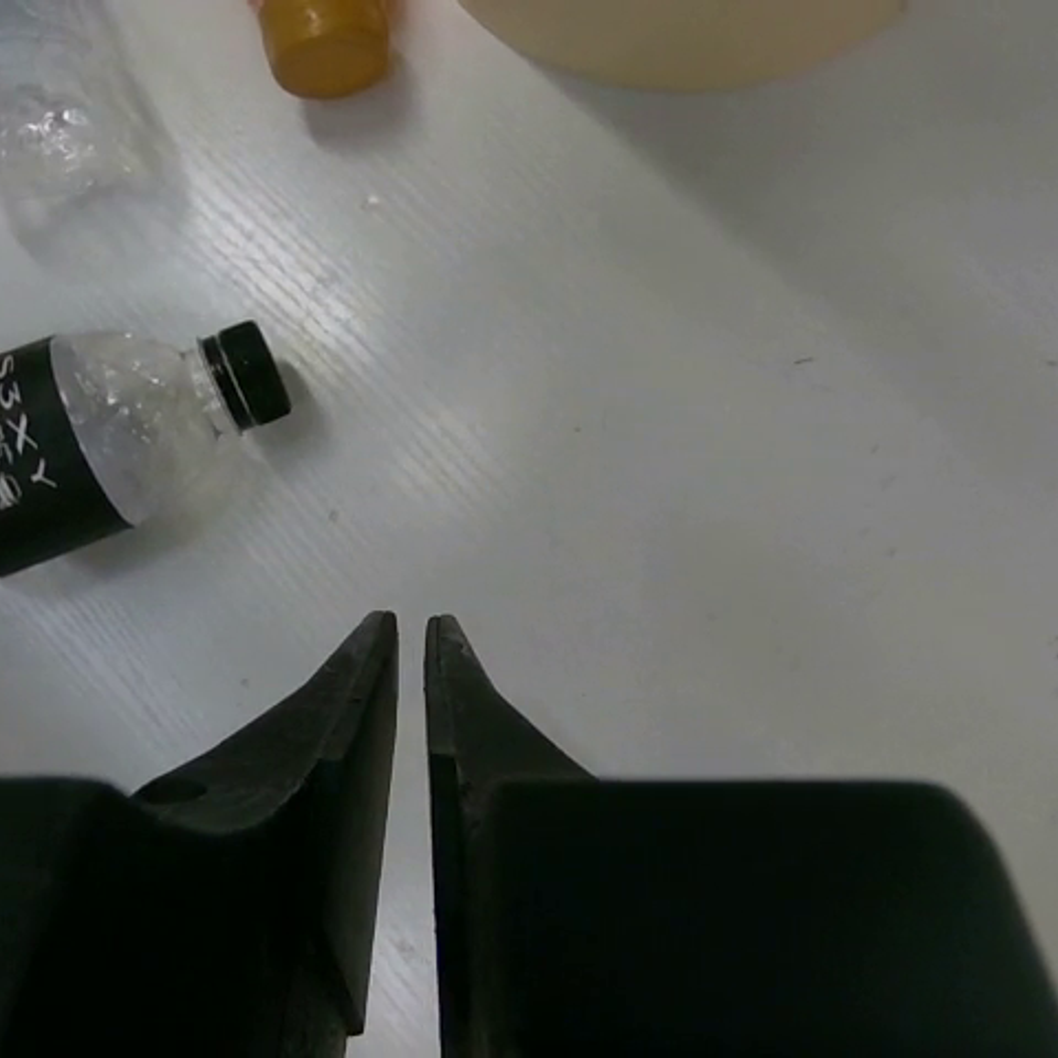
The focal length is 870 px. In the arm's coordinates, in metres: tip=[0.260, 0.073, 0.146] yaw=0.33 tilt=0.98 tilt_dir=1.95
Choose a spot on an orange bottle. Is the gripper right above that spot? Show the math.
Orange bottle: at (327, 45)
Going straight down, the gripper lands at: (456, 624)
Offset right in the image ≈ -0.039 m
Offset up in the image ≈ 0.179 m
Image right, in the arm's axes = (cos(yaw), sin(yaw)) = (cos(0.33), sin(0.33)) = (0.946, 0.324)
Image up, in the arm's axes = (-sin(yaw), cos(yaw)) = (-0.324, 0.946)
Move = offset right × image right + offset up × image up = -0.039 × (0.946, 0.324) + 0.179 × (-0.324, 0.946) = (-0.095, 0.157) m
New position = tip + move = (0.260, 0.073) + (-0.095, 0.157) = (0.165, 0.230) m
Distance to move = √((-0.095)² + 0.157²) = 0.184 m
Lined up (within 0.02 m)? 0.184 ≥ 0.02, so no
